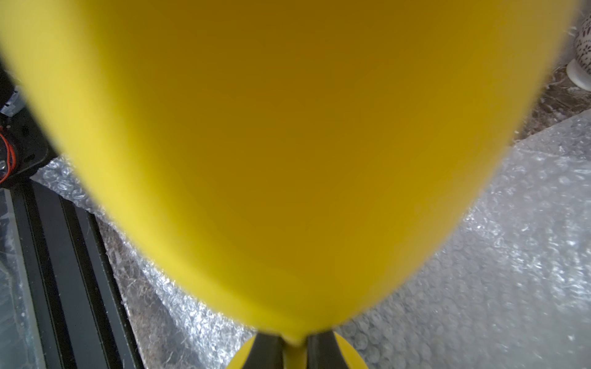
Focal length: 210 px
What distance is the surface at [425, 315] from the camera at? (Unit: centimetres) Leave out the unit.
16.6
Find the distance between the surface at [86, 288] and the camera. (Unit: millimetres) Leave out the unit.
179
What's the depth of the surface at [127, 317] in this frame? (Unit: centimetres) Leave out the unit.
17.3
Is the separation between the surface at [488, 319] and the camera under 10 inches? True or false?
True
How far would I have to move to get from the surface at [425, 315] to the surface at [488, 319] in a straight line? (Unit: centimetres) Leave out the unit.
4.7
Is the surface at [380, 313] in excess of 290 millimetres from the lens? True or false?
False
